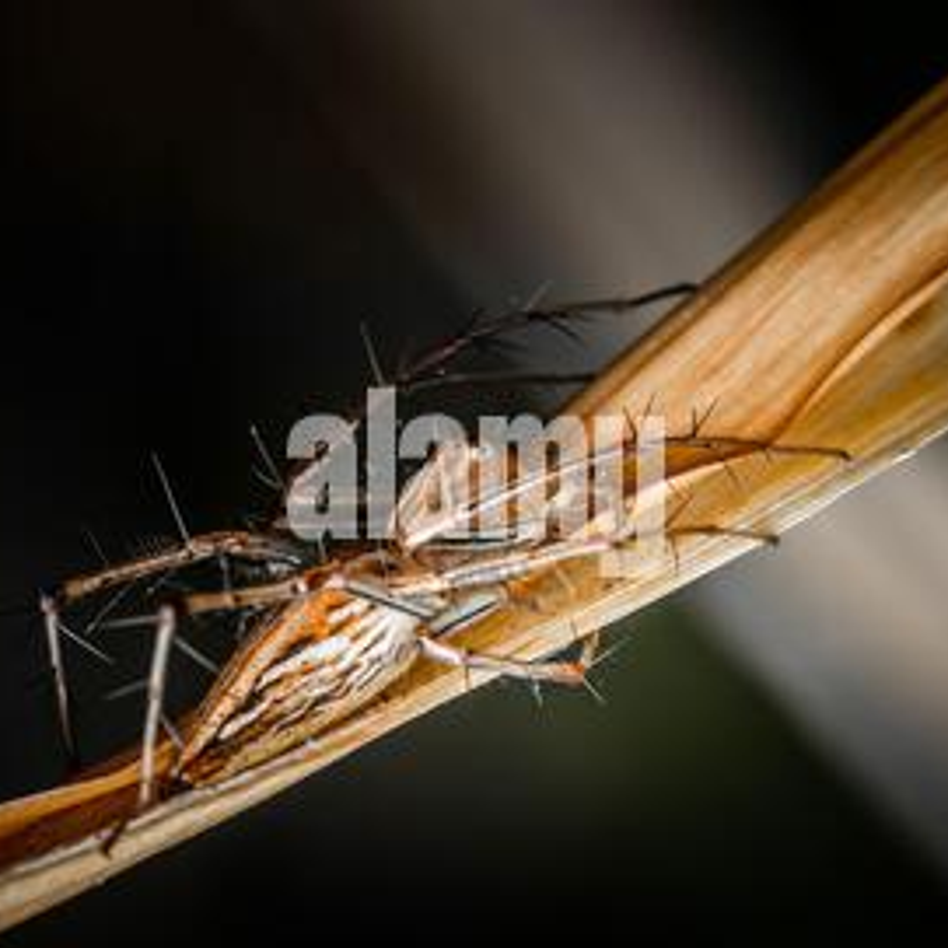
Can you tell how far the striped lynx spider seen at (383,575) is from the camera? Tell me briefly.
About 1.1 inches.

